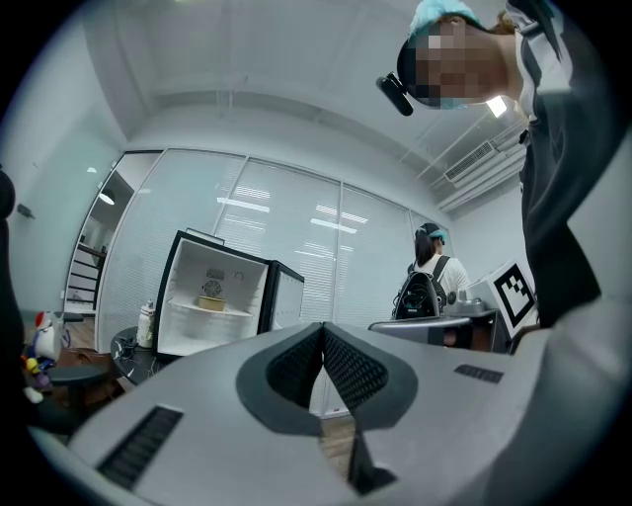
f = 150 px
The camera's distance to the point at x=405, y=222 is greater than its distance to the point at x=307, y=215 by 0.4 m.
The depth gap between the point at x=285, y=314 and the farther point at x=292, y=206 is 0.6 m.
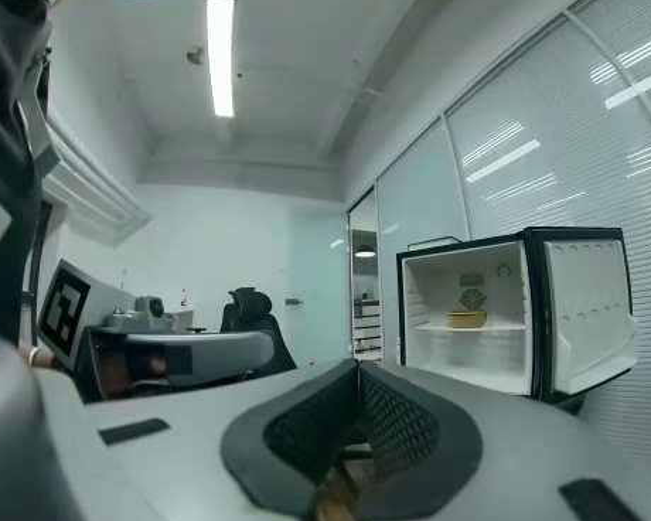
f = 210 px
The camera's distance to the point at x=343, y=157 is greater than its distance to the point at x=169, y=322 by 1.3 m.
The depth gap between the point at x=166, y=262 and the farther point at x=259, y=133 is 0.5 m.
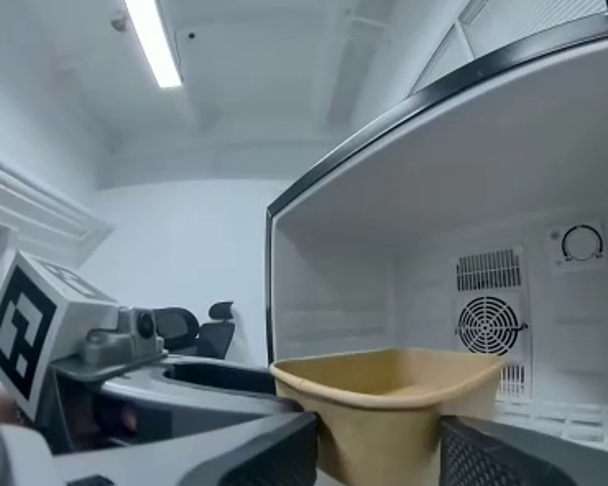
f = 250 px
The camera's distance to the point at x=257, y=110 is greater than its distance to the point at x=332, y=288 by 2.8 m.
